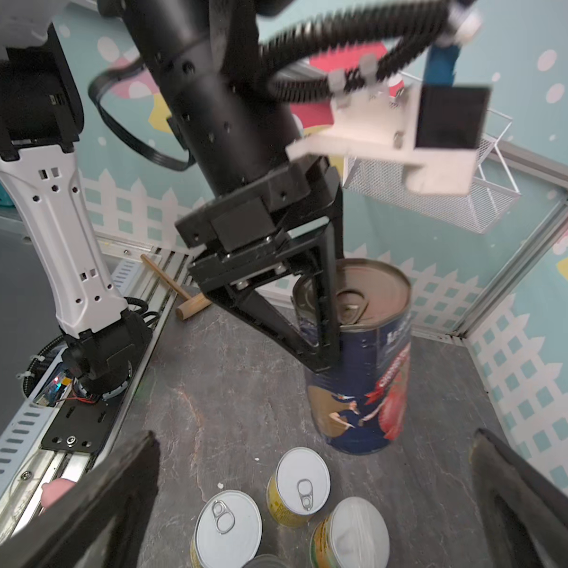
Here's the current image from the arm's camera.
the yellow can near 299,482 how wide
7.4 centimetres or so.
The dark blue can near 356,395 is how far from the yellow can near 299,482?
30.2 centimetres or so.
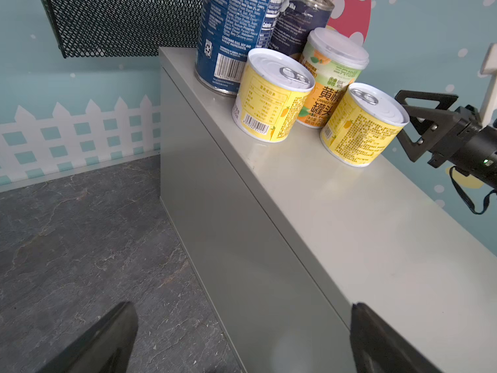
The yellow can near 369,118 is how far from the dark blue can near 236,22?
16.6 centimetres or so.
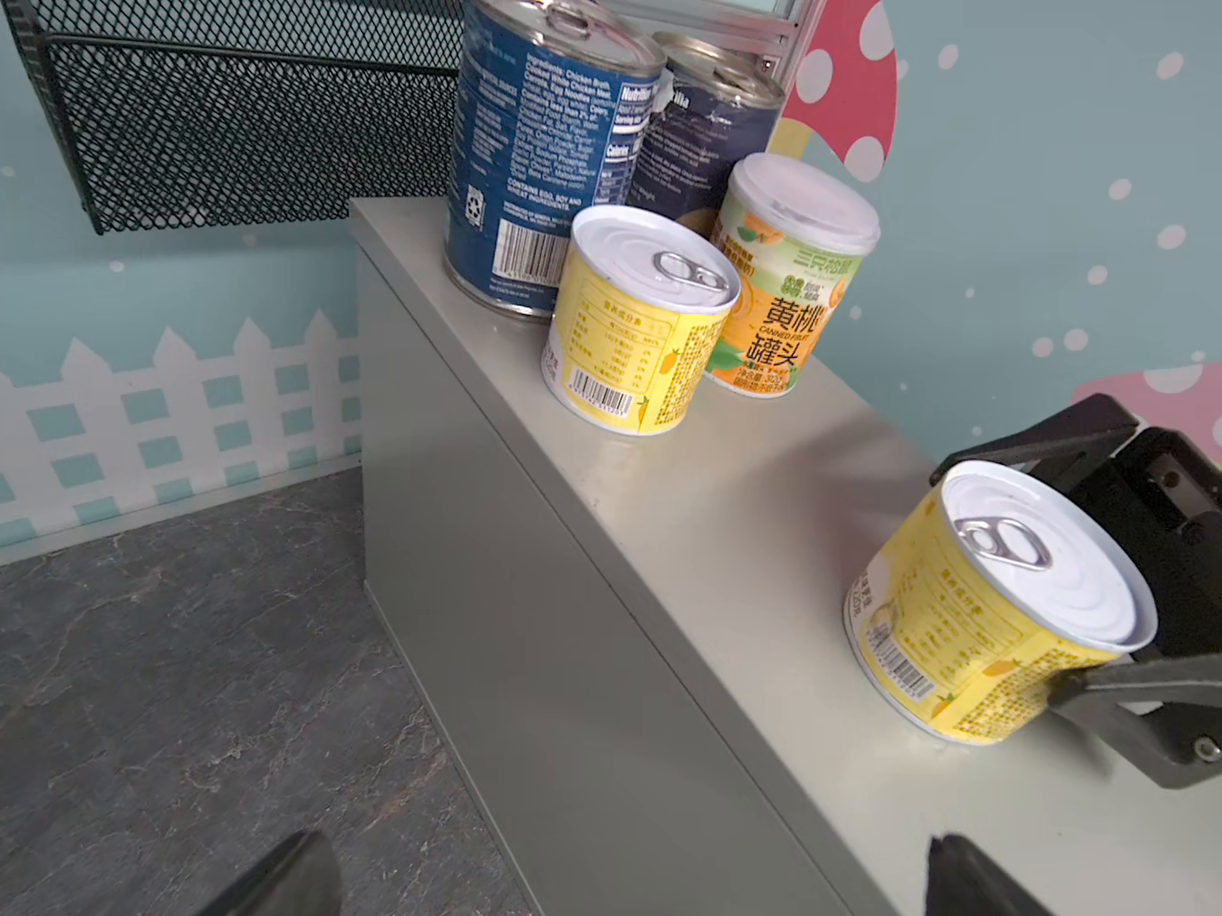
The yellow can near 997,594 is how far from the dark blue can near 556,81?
23.2 centimetres or so.
